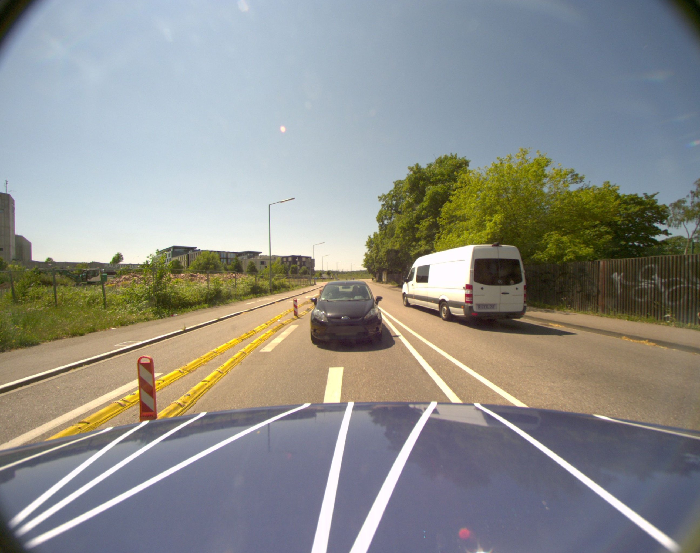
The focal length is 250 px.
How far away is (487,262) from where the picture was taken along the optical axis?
21.7 ft

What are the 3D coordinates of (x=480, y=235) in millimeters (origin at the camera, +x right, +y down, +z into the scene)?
(6264, -2111, 11975)

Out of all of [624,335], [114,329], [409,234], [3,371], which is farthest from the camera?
[409,234]

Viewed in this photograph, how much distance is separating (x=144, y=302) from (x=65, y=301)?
6.08m

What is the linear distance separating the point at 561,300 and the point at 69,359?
636 inches

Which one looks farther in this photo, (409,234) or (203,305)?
(409,234)

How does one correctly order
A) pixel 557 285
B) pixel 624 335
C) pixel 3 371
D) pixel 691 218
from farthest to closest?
pixel 691 218 > pixel 557 285 > pixel 624 335 > pixel 3 371

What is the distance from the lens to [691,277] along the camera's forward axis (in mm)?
6851

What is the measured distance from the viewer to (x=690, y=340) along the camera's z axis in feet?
19.6

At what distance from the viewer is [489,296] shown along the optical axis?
649 cm

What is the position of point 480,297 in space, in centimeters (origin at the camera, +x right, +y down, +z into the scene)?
(354, 51, 674)

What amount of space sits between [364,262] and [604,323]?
57839 millimetres

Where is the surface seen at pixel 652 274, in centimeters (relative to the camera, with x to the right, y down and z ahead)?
(941, -16, 769)

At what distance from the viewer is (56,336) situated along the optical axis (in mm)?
6424

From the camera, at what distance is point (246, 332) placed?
310 inches

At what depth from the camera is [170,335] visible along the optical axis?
24.2 ft

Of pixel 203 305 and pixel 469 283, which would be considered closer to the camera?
pixel 469 283

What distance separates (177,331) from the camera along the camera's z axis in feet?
25.9

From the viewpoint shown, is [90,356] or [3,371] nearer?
[3,371]

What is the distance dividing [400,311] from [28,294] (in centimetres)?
2027

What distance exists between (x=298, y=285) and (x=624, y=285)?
3217 cm

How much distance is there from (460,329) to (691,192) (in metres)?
73.1

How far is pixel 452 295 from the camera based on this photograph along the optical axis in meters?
8.18
